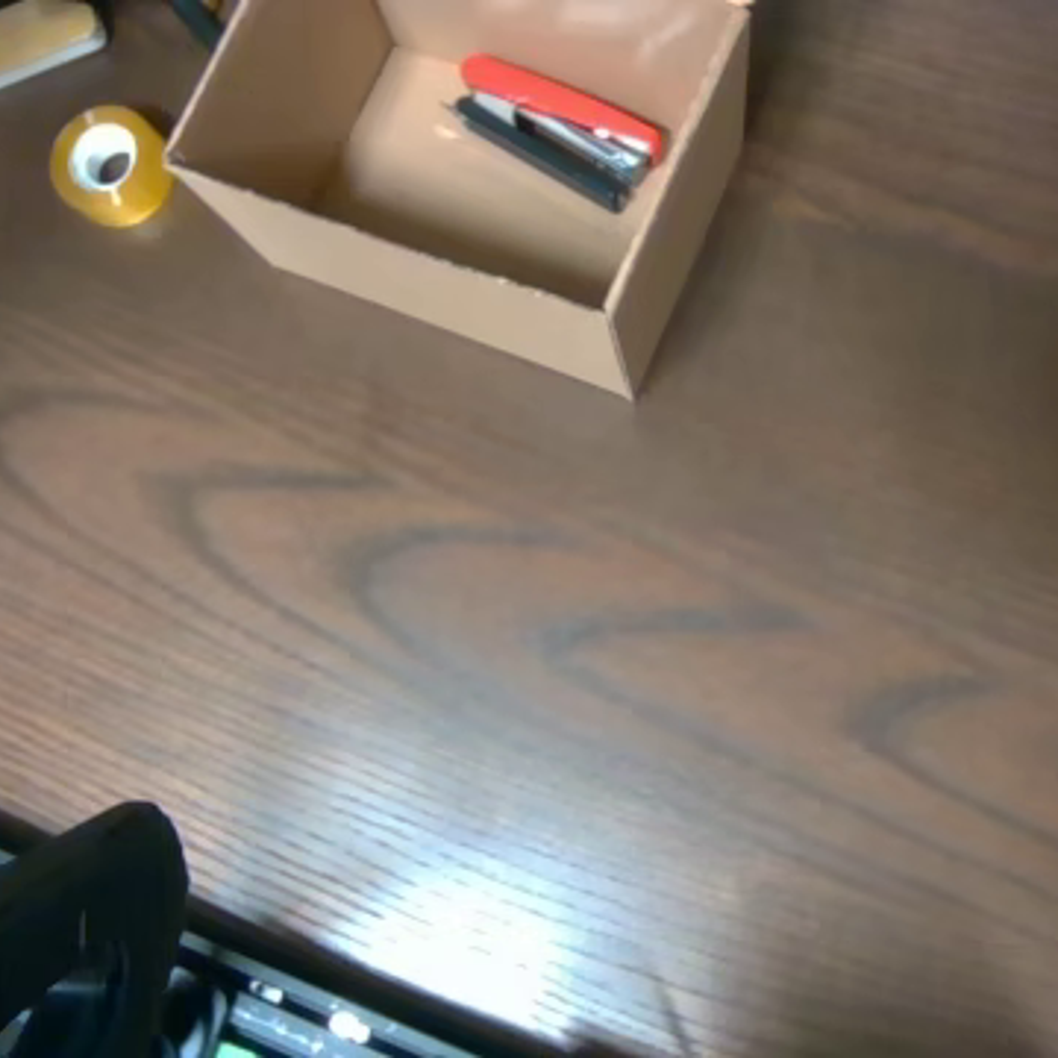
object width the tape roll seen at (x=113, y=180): 0.058 m
